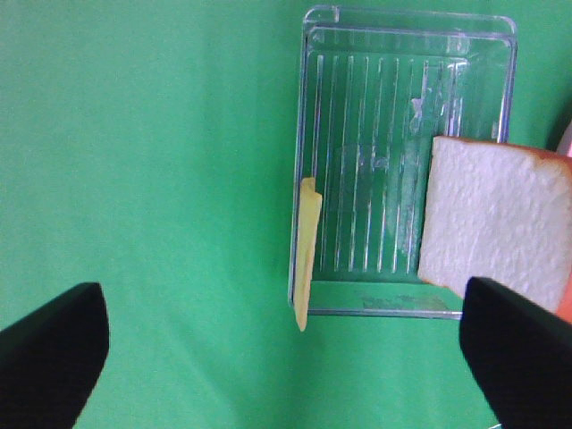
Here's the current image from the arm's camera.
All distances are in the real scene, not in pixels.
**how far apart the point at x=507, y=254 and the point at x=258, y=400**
219 millimetres

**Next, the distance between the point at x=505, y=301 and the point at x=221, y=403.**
299 millimetres

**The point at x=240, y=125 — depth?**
320 millimetres

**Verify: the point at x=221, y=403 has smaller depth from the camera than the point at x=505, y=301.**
No

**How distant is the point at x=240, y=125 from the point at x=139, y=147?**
74 millimetres

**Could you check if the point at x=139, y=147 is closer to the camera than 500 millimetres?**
Yes

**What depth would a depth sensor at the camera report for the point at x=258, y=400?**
349 millimetres

